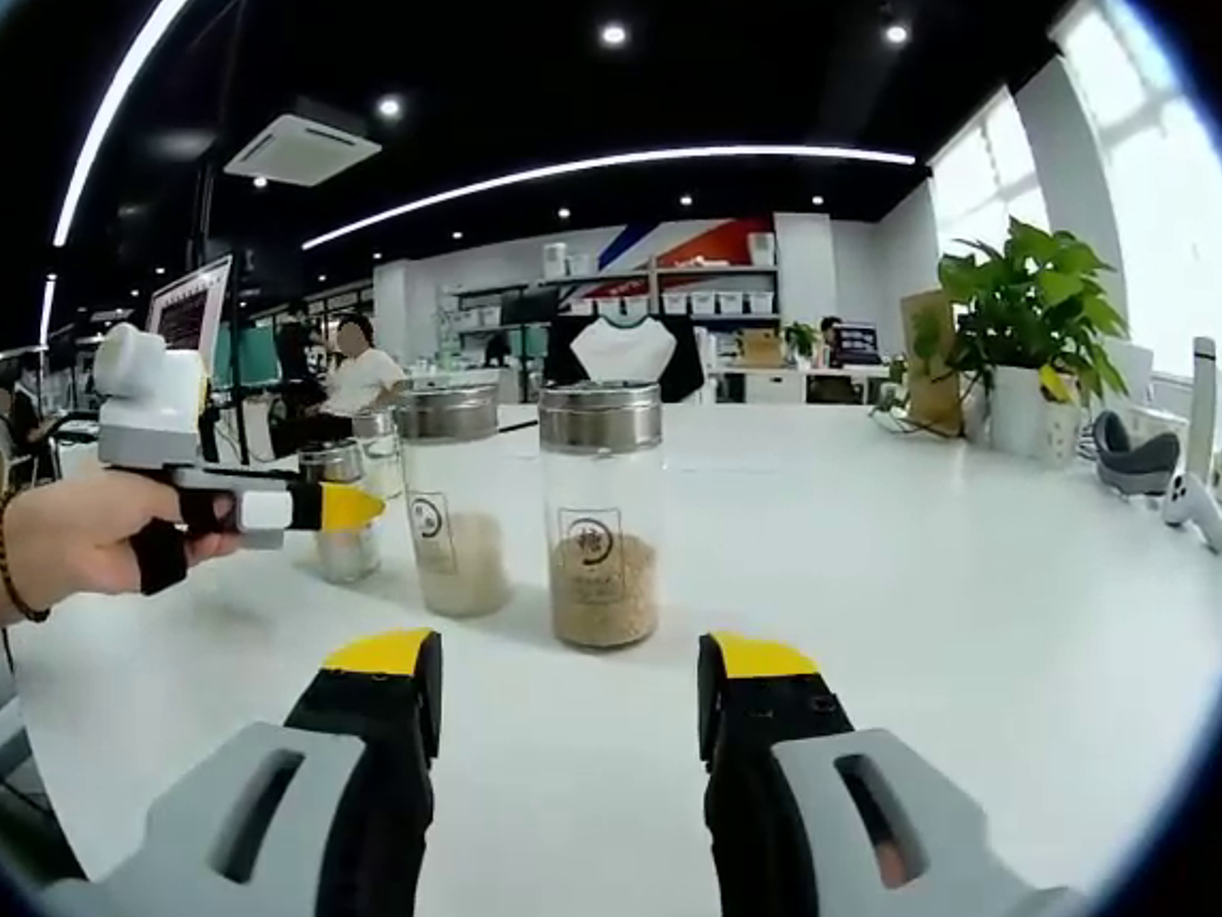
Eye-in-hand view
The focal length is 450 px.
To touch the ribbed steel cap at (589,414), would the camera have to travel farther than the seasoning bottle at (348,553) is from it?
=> No
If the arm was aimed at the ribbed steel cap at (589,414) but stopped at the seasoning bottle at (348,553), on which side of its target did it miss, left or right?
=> Left
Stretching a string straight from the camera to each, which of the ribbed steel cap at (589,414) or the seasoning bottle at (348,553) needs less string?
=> The ribbed steel cap
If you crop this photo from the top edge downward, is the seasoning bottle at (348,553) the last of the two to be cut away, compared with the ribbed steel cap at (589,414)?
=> Yes
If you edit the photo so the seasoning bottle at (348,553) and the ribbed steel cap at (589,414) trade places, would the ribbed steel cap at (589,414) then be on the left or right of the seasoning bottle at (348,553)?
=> Left
